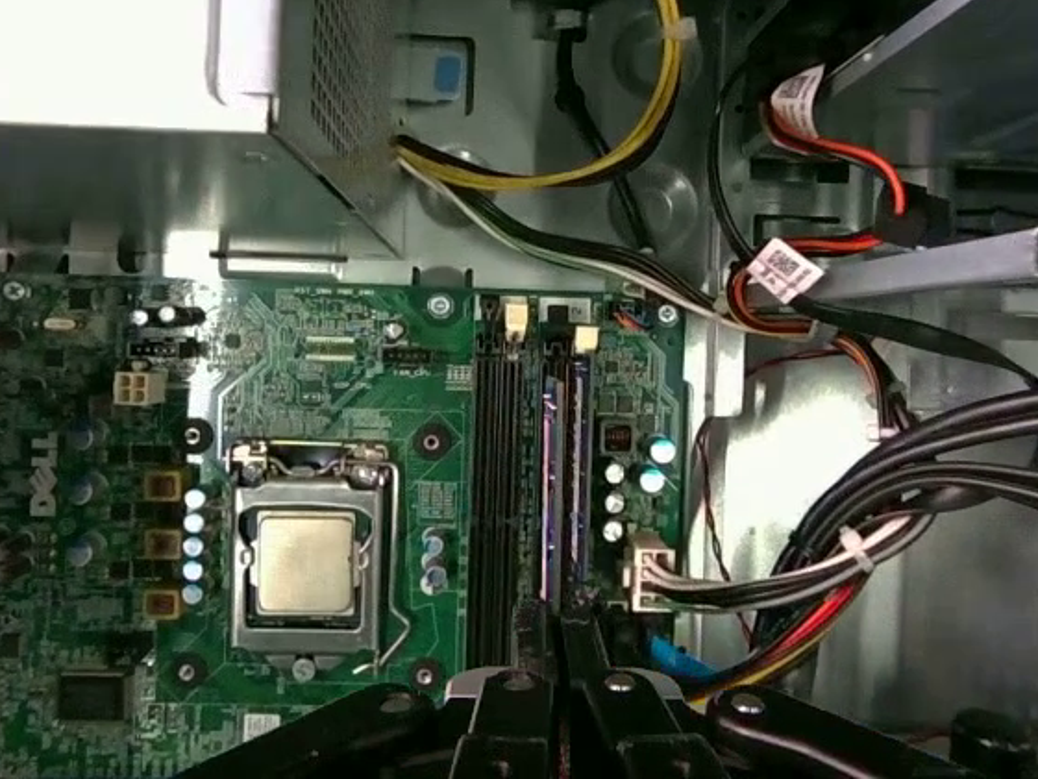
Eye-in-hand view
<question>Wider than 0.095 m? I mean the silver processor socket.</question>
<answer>Nope</answer>
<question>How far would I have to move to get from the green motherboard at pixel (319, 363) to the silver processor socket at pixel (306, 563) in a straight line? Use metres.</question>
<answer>Around 0.062 m</answer>
